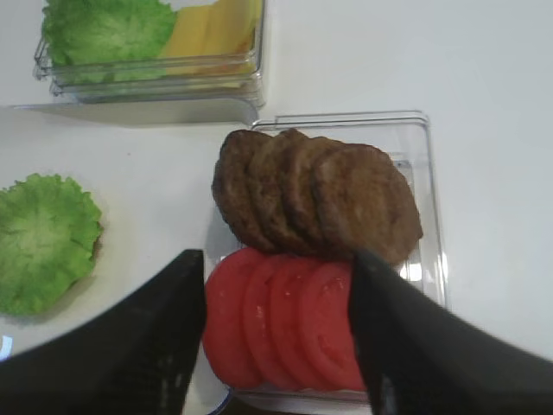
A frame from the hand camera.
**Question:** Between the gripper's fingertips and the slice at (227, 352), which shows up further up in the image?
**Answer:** the gripper's fingertips

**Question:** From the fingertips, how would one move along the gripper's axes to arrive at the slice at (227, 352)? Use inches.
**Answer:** 1.1 inches to the left / 4.0 inches down / 3.3 inches forward

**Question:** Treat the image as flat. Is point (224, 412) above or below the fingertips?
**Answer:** below

